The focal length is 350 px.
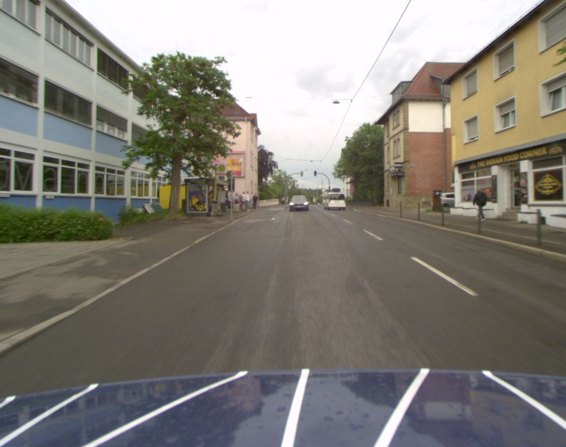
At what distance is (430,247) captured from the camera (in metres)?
10.1

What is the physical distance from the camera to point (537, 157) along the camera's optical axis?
47.8 ft

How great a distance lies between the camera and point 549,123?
13689 millimetres

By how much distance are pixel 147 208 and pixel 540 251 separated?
24.7 meters

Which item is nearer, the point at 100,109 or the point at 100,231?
the point at 100,231

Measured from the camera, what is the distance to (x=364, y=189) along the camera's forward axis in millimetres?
55625

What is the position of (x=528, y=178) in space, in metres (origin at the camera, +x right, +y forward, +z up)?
(11.26, 15.24, 2.05)

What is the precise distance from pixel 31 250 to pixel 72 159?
922cm

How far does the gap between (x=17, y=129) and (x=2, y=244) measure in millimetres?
5698

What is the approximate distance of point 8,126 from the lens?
14.3 metres

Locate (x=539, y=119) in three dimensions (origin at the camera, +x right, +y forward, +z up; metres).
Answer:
(11.16, 14.22, 4.50)

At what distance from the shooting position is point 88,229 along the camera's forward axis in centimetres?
1175

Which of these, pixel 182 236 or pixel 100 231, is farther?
pixel 182 236

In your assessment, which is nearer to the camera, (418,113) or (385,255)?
(385,255)

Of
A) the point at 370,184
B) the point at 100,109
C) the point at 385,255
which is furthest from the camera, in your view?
the point at 370,184

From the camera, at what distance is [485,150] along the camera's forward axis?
61.6 ft

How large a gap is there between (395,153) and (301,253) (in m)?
31.1

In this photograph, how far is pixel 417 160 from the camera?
1303 inches

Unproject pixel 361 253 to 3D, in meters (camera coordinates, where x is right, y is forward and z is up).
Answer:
(2.10, 9.30, -0.77)

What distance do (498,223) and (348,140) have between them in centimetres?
3418

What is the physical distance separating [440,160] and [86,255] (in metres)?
31.8

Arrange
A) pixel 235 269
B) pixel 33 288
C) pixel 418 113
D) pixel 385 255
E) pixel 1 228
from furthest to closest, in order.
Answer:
pixel 418 113, pixel 1 228, pixel 385 255, pixel 235 269, pixel 33 288

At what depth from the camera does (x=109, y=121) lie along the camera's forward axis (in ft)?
70.4
